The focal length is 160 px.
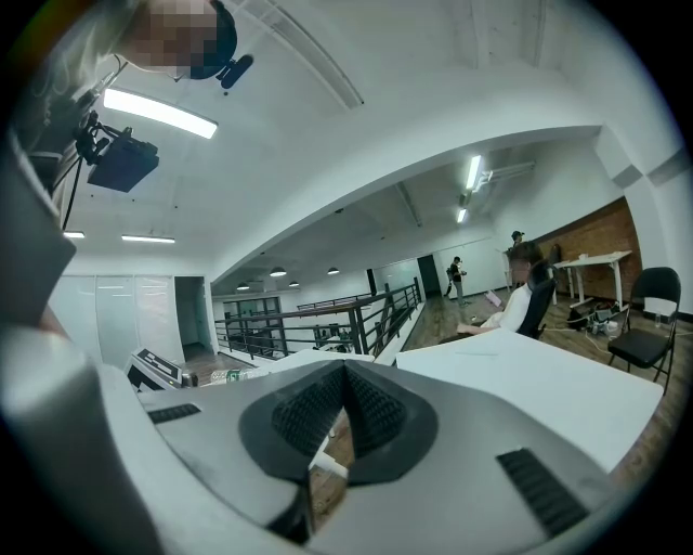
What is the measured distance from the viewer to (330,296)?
207.50 inches

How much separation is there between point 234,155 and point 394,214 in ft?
14.173

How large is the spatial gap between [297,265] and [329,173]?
4362 millimetres

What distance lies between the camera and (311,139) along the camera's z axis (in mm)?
1862

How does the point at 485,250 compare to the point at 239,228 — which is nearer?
the point at 239,228

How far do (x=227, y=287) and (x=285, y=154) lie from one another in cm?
491.9

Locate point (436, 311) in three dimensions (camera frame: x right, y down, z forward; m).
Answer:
(2.607, 1.039, 4.279)

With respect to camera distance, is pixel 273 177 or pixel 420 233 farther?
pixel 420 233

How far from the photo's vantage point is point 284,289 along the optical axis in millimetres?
5505

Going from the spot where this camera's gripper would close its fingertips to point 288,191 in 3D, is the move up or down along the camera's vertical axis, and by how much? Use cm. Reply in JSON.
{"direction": "up", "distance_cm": 123.5}

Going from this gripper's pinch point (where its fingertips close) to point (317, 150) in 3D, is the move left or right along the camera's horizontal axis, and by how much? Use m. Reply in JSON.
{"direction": "left", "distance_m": 0.363}

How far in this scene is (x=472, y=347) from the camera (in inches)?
22.44

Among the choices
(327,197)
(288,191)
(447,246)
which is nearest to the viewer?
(327,197)

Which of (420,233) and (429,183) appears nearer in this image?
(429,183)

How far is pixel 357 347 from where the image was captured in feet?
5.236

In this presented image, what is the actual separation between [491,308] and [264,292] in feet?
21.448

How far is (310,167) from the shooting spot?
186.4cm

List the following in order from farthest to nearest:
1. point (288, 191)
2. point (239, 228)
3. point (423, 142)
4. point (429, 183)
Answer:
1. point (429, 183)
2. point (239, 228)
3. point (288, 191)
4. point (423, 142)

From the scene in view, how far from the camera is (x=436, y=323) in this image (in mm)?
3276

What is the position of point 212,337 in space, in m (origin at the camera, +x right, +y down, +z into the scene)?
(-3.664, 1.709, 3.583)

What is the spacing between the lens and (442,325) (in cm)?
300.6

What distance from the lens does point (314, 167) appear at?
1827mm

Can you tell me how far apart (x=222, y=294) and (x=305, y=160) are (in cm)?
529.7

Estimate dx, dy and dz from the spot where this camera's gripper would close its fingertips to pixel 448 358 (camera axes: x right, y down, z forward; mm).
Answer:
(429, 288, 458)

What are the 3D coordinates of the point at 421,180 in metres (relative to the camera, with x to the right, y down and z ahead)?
(1.734, -2.182, 3.239)

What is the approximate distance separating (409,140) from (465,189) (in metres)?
2.544

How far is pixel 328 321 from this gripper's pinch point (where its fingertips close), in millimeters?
6967
